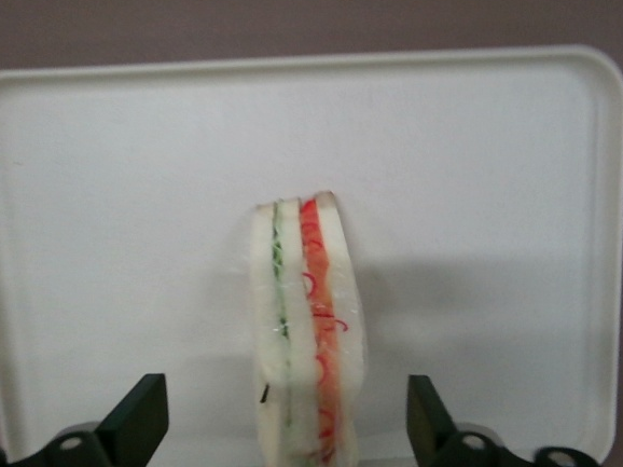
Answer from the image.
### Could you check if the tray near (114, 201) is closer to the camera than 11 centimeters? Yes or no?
no

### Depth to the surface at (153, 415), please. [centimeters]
roughly 13.7 centimeters

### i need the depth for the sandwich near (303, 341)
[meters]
roughly 0.182 meters

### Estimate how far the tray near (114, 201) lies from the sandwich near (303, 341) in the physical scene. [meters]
roughly 0.145 meters

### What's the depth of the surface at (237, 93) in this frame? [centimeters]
roughly 24.3 centimeters

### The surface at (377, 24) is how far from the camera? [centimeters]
roughly 24.0 centimeters

